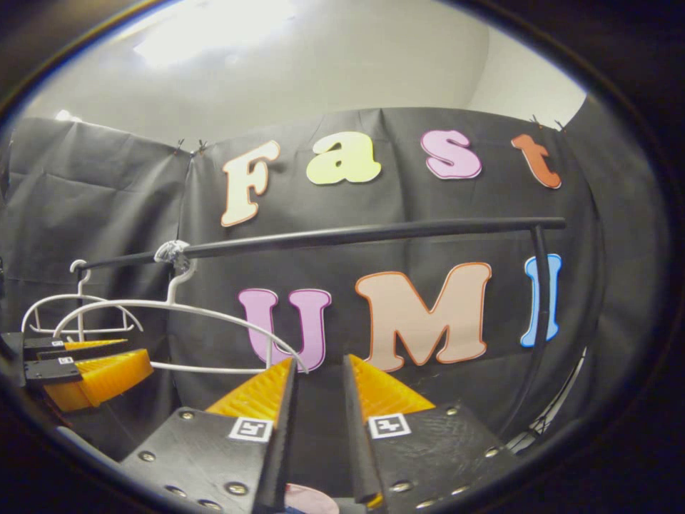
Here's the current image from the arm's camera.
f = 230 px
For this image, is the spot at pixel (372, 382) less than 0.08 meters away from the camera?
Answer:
no
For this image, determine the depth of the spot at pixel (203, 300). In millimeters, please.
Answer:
approx. 682 millimeters
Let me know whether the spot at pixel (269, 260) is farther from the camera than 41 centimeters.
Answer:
yes
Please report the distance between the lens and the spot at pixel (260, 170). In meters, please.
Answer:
approx. 0.760 meters
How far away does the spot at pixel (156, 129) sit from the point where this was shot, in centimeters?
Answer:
approx. 83.2 centimeters
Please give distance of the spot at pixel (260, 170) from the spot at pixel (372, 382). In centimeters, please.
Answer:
approx. 85.6 centimeters
